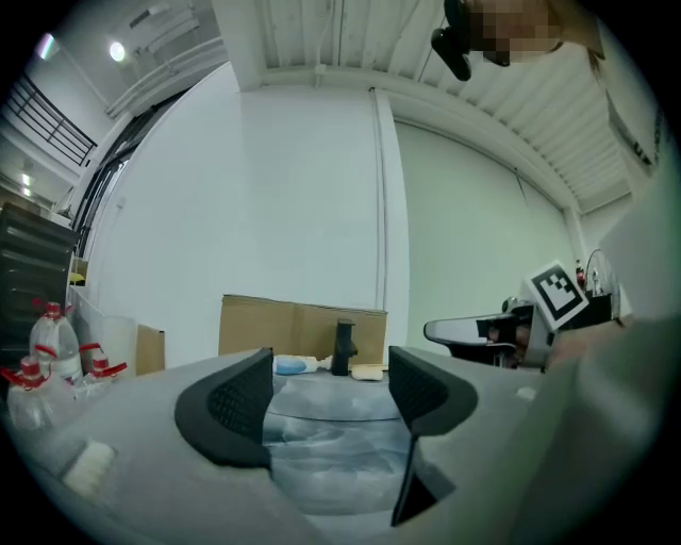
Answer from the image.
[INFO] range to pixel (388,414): 37.2 centimetres
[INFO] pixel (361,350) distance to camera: 51.9 centimetres
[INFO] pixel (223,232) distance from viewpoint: 60.8 centimetres
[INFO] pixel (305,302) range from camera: 57.3 centimetres
